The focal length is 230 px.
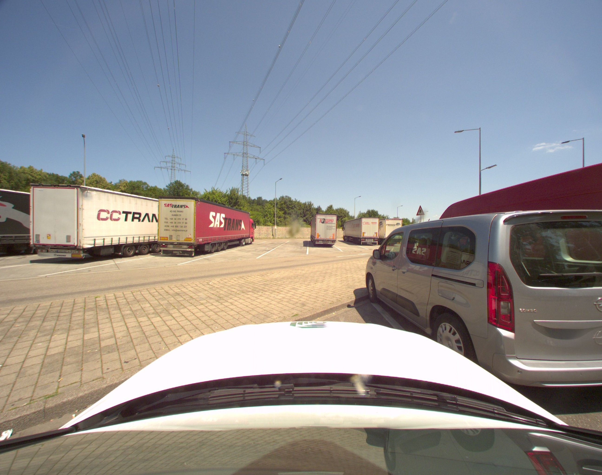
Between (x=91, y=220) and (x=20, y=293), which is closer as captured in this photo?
(x=20, y=293)

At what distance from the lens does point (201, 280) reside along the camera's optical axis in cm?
749

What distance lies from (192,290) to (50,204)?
1193 cm

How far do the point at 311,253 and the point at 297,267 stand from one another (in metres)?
9.40

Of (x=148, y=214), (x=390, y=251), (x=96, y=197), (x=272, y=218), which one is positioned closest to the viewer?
(x=390, y=251)

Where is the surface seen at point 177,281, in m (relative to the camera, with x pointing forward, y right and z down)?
(7.41, -4.21, 1.46)

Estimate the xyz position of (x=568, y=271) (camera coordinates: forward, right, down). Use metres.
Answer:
(1.96, 2.28, 0.30)

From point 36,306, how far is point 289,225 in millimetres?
49814

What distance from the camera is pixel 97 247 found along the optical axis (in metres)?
12.6

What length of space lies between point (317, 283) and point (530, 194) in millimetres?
5023

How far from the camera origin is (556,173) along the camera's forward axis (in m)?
3.68

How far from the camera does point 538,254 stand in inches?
78.2

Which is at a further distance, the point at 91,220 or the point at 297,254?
the point at 297,254

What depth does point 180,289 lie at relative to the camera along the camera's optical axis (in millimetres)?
5898

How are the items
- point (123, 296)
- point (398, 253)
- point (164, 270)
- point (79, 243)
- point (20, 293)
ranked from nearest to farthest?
point (398, 253), point (123, 296), point (20, 293), point (164, 270), point (79, 243)

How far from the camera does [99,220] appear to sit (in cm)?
1247

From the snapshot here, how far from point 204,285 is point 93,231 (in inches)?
414

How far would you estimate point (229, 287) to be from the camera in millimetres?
6044

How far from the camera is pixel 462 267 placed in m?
2.35

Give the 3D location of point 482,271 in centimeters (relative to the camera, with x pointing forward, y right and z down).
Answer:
(212, 167, 33)

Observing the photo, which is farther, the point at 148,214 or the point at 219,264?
the point at 148,214

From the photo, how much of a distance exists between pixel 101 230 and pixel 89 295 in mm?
9315

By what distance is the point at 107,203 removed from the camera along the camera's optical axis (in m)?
12.9
